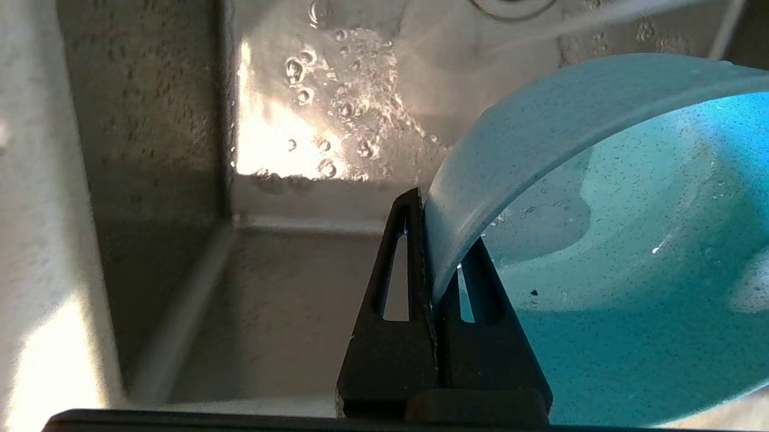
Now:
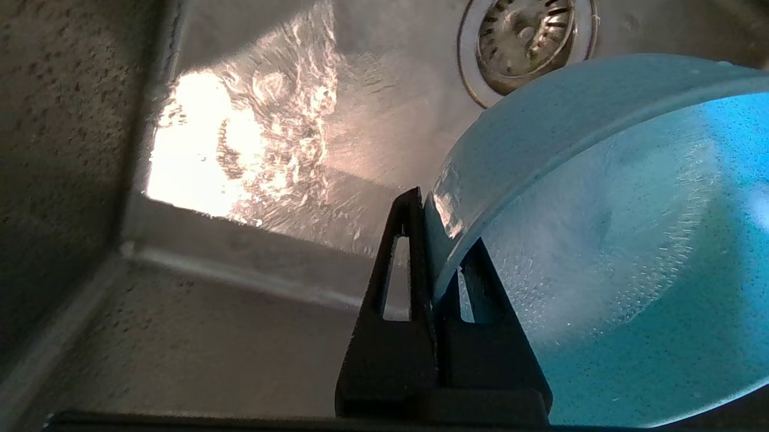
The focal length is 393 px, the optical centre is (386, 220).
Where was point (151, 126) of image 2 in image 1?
[230, 113]
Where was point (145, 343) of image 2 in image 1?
[267, 279]
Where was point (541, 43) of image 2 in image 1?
out of view
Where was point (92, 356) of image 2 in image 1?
[233, 292]
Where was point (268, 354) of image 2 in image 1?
[364, 272]
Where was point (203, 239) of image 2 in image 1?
[290, 199]
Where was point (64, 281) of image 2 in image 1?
[200, 240]
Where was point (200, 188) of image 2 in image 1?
[277, 155]
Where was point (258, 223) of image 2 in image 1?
[330, 175]
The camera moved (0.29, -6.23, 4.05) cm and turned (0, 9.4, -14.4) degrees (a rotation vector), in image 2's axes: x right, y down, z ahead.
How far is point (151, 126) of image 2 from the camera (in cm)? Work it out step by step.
In image 1: (230, 113)
Lens distortion: small
Corrected for the turn = (230, 113) rotated by (0, -9.4, 14.4) degrees = (186, 58)
Shift in y = 58 - 126 = -68 px
Pixels from centre = 58 - 220 = -162 px
Depth = (focal length × move down - pixels from centre × move ahead) / shift = (393 × (-6.23) - (-162) × 4.05) / (-68) = (-2448.39 - (-656.1)) / (-68) = -1792.29 / (-68) = 26.4 cm
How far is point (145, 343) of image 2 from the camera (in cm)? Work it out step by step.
In image 1: (267, 279)
Lens distortion: small
Corrected for the turn = (267, 279) rotated by (0, -9.4, 14.4) degrees = (181, 241)
Shift in y = 241 - 343 = -102 px
Pixels from centre = 241 - 220 = 21 px
Depth = (focal length × move down - pixels from centre × move ahead) / shift = (393 × (-6.23) - 21 × 4.05) / (-102) = (-2448.39 - 85.05) / (-102) = -2533.44 / (-102) = 24.8 cm
